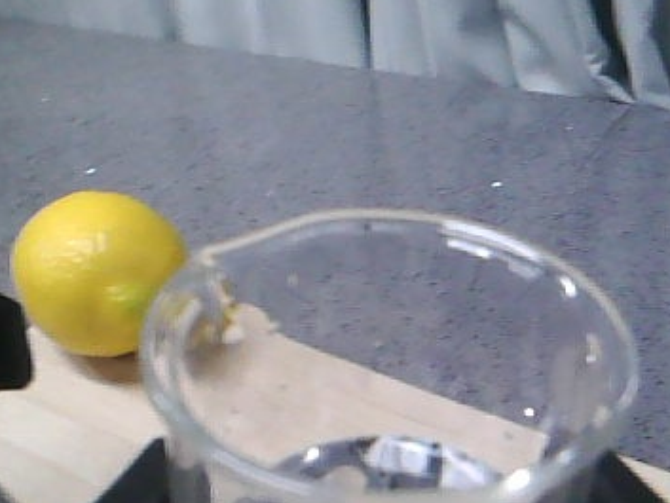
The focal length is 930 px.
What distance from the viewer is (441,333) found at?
11.6cm

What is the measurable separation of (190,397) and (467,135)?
0.494m

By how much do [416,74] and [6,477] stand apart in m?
0.436

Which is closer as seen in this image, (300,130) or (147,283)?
(147,283)

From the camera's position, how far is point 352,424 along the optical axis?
138mm

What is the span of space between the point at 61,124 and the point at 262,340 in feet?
1.897

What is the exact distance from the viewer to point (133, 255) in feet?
1.149

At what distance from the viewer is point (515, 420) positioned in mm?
134

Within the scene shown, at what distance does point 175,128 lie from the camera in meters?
0.630

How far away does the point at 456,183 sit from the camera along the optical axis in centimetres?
52.6

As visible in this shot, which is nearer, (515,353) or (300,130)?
(515,353)

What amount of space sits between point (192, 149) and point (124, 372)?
0.825 ft

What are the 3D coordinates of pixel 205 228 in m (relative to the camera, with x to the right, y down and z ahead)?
(-0.070, -0.012, 0.507)

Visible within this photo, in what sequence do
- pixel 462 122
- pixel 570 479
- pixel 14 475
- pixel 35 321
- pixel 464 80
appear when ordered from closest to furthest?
pixel 570 479, pixel 14 475, pixel 35 321, pixel 462 122, pixel 464 80

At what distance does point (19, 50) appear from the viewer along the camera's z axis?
0.809 m

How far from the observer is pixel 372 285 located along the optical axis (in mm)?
112

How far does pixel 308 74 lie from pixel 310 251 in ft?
1.983

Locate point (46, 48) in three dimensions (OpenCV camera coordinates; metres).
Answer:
(-0.244, -0.173, 0.808)

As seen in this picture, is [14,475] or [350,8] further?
[350,8]

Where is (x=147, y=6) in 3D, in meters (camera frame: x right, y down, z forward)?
(-0.158, -0.207, 0.796)

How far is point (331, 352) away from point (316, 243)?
0.019m

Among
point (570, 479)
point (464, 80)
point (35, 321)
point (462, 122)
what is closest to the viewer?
point (570, 479)

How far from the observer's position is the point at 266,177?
1.821 feet
